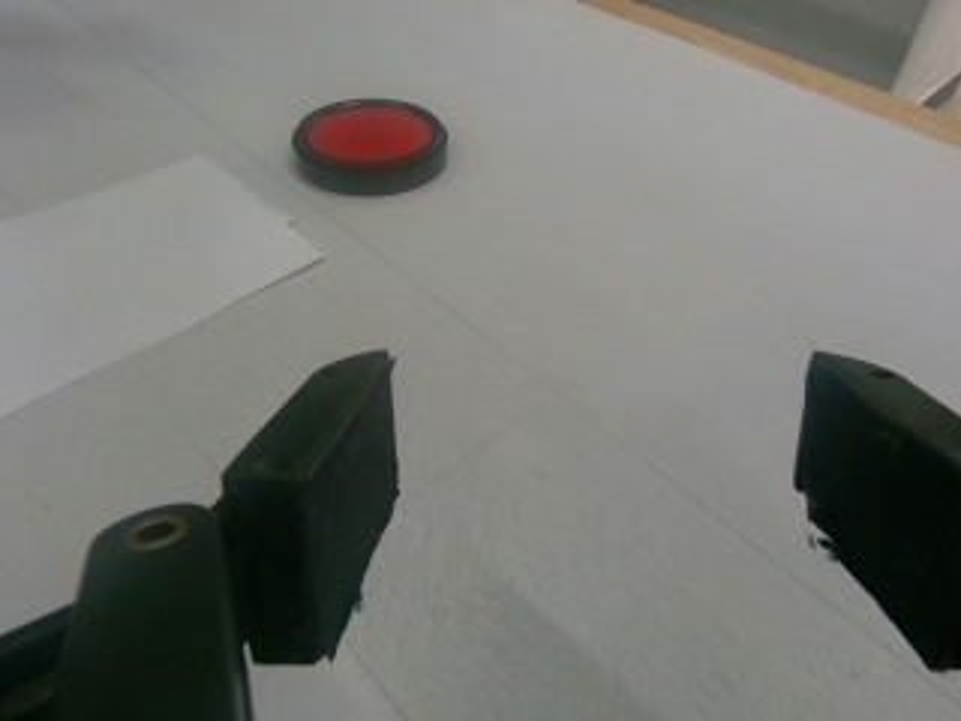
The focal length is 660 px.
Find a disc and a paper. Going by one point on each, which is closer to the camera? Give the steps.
Disc: at (367, 145), depth ≈ 28.7 cm
Paper: at (70, 283), depth ≈ 22.9 cm
Comparison: 22.9 < 28.7
Closer to the camera: paper
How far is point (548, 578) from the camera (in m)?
0.16
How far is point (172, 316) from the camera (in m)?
0.22
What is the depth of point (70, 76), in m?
0.34
